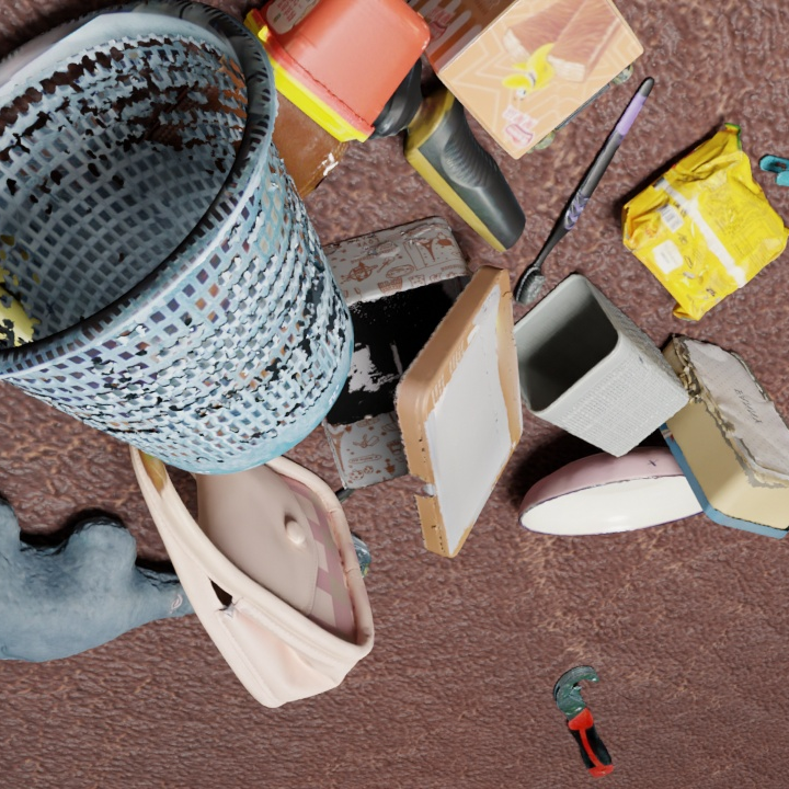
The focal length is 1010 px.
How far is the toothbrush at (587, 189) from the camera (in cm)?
71.7
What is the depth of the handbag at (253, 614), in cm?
73.3
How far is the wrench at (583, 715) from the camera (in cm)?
124.7
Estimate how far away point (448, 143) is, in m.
0.63
